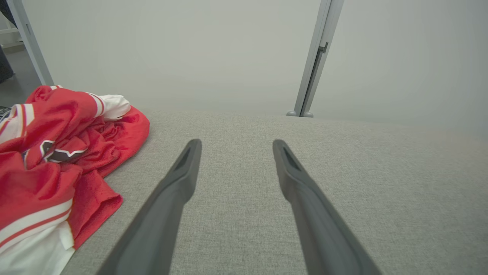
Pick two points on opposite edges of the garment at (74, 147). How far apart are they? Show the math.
Actual span ≈ 18.3 cm
Endpoints: (74, 91), (74, 249)
Apparent span = 249 - 91 = 158 px
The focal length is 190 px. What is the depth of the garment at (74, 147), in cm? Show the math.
Distance = focal length × actual span / apparent span = 190 × 18.3 / 158 = 22.0 cm
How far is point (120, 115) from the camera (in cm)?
32.6
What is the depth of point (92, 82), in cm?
74.2
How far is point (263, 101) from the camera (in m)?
0.751
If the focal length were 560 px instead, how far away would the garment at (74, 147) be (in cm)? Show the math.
Distance = focal length × actual span / apparent span = 560 × 18.3 / 158 = 64.9 cm
